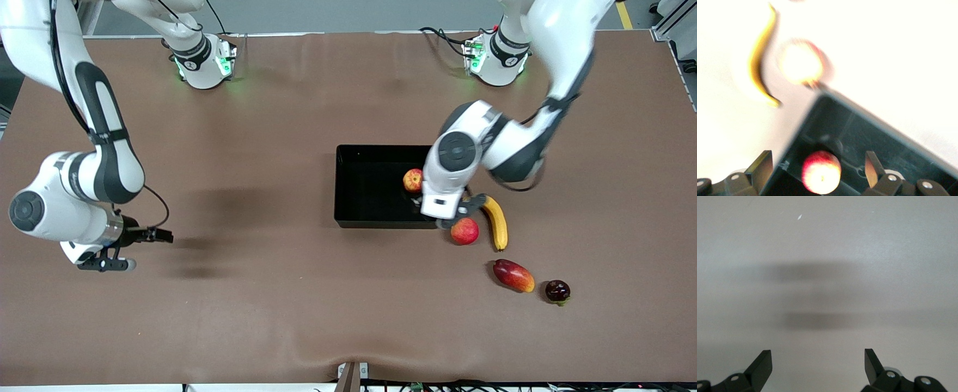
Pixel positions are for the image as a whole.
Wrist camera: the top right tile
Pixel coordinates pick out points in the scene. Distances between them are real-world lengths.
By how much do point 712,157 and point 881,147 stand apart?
0.406 metres

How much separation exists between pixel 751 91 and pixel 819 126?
0.504 feet

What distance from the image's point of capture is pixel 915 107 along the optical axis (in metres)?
0.289

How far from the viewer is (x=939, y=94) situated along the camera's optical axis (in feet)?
0.914

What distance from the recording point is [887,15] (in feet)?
0.879

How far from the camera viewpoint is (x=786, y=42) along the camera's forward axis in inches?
12.02

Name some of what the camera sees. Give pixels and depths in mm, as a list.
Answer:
- apple (821, 171): 287 mm
- pink-red round fruit (801, 61): 242 mm
- yellow banana (758, 61): 322 mm
- box floor (880, 134): 309 mm

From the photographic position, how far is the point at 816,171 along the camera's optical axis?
0.287 metres

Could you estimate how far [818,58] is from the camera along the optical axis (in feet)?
0.813

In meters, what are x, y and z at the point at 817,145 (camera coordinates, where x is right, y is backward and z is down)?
(-0.025, -0.335, 0.097)

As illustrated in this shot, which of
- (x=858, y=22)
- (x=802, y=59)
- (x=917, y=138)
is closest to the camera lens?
(x=802, y=59)

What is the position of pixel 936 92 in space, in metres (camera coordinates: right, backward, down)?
(0.192, -0.278, -0.013)

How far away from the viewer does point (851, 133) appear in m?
0.317

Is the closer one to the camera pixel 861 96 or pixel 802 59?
pixel 802 59

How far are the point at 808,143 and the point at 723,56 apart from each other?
259mm

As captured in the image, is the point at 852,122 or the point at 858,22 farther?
the point at 852,122

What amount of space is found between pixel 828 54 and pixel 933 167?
0.968ft

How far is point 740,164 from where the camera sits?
1.243ft
